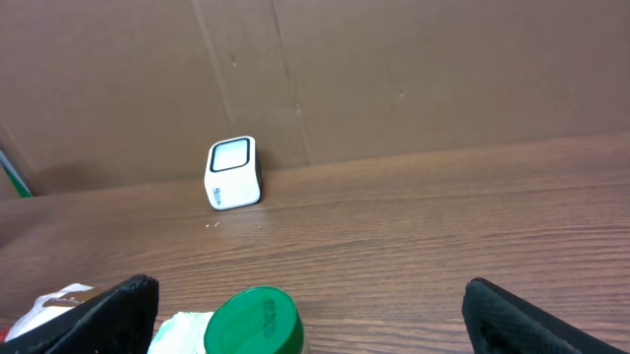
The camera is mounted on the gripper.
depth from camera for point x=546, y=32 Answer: 0.470 m
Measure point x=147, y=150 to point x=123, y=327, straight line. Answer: 0.749 m
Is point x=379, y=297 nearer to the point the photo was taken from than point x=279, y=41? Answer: Yes
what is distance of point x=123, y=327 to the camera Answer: 0.079 m
